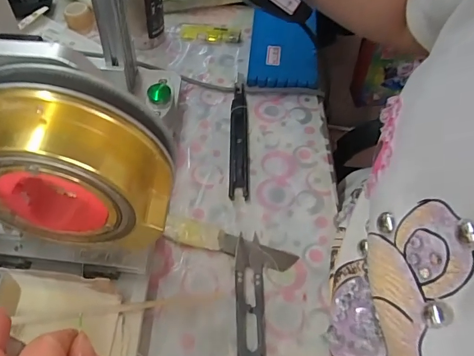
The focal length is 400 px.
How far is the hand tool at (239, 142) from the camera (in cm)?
41.4
